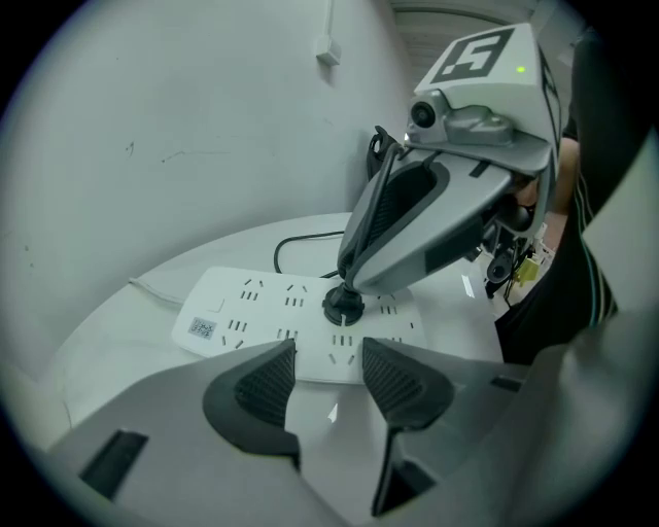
Question: Locate the round black plug with one point. If something is missing from the image, reply "unknown".
Answer: 342,306

Question: Depth to the surface at 222,146, please. Answer in centimetres. Just the number.
Answer: 24.4

